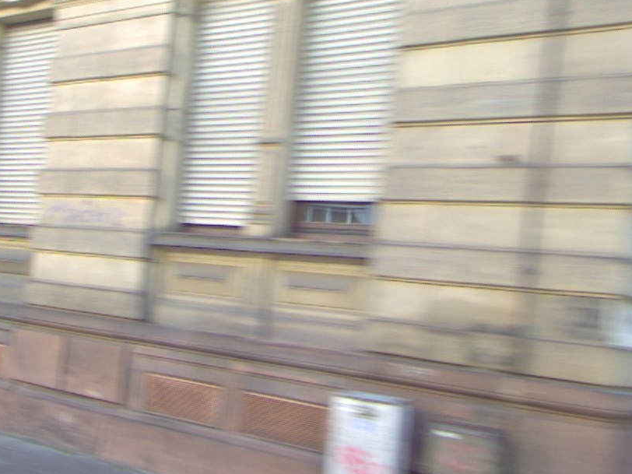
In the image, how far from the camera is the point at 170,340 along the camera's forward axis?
6.16 meters

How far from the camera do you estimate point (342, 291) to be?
566cm

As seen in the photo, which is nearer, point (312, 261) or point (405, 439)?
point (405, 439)

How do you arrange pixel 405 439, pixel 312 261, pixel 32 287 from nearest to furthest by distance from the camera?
1. pixel 405 439
2. pixel 312 261
3. pixel 32 287

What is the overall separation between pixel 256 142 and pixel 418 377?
2.33 meters

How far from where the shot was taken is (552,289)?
4.80 metres

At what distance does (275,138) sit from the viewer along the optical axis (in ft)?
20.1

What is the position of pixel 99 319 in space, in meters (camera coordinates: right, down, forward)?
(-1.94, 0.71, 6.73)

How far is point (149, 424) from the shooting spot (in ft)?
20.2

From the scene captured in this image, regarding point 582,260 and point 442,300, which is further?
point 442,300

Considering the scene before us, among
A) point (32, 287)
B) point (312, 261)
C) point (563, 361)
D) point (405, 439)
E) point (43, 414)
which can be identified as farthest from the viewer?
point (32, 287)

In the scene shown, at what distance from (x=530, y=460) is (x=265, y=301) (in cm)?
235

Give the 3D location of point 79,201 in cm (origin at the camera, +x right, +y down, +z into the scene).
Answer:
(-221, -31, 709)

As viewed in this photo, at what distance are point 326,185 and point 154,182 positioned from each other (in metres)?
1.56

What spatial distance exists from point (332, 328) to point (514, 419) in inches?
59.4

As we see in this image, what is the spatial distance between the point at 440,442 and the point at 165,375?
253cm

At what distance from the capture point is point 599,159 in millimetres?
4808

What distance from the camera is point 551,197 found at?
4.89 metres

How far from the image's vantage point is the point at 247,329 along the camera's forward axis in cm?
601

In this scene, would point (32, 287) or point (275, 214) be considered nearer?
point (275, 214)

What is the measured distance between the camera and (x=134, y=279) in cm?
662

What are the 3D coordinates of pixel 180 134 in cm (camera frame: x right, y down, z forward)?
(-119, -86, 679)

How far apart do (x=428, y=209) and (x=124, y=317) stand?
112 inches
